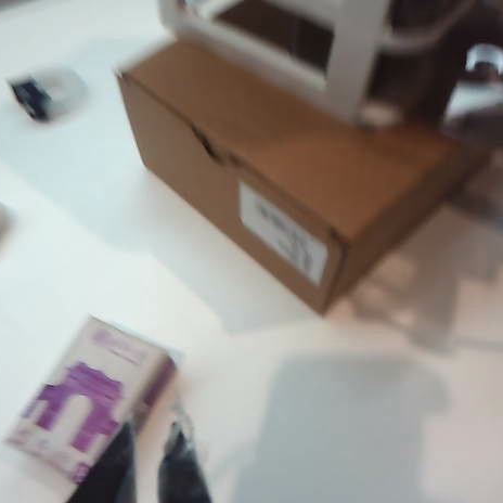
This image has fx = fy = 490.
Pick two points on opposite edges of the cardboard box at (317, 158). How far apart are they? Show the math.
Actual span: about 18.1 cm
Opposite edges: (177, 39), (408, 236)
Apparent span = sqrt((408 - 177)^2 + (236 - 39)^2) = 304 px
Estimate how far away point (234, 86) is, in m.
0.27
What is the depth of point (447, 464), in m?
0.25
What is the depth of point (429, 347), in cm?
27.7
